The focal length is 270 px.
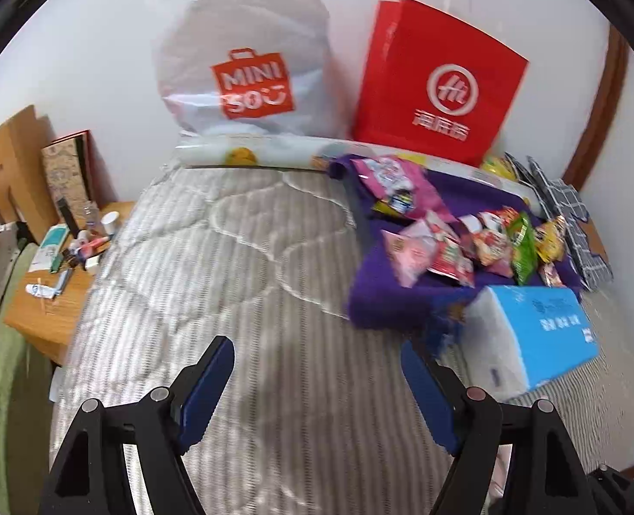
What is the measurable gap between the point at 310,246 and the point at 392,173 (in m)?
0.114

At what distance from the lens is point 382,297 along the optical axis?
17.9 cm

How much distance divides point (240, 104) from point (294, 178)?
120mm

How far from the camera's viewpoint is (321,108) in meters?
0.303

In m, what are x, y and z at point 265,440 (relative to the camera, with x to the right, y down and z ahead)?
(-0.031, 0.109, 0.129)

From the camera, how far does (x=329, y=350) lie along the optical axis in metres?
0.178

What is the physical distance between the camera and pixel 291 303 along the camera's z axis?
0.201 meters

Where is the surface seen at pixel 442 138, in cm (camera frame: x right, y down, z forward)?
(19.9, -19.3, 36.0)

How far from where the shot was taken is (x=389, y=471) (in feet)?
0.397

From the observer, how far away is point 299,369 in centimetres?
16.5

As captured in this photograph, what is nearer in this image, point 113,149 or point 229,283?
point 229,283

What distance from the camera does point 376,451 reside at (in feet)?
0.428

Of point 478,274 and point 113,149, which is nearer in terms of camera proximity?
point 478,274

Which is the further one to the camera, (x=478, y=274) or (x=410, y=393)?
(x=478, y=274)

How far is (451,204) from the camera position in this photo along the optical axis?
335 mm

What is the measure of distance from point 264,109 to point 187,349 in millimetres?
279

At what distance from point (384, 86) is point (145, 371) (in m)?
0.414

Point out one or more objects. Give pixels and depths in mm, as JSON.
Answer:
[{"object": "purple cloth", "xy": [379, 303], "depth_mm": 181}, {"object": "blue tissue pack", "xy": [539, 337], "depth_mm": 135}]
